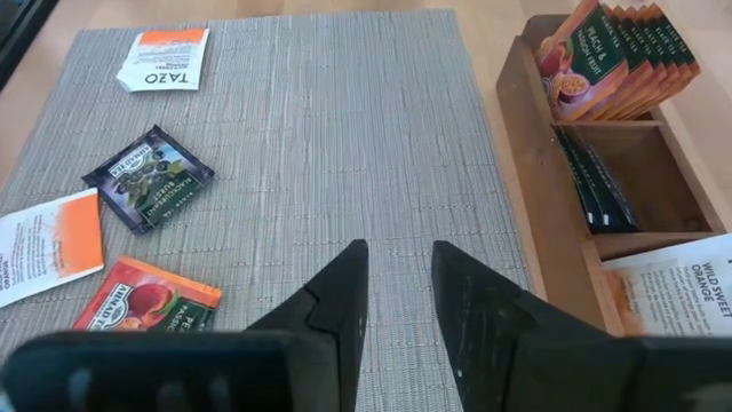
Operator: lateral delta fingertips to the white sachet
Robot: 6.0 in to the right
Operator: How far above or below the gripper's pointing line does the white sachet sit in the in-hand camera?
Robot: 2.1 in down
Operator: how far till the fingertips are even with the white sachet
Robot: about 2.9 in
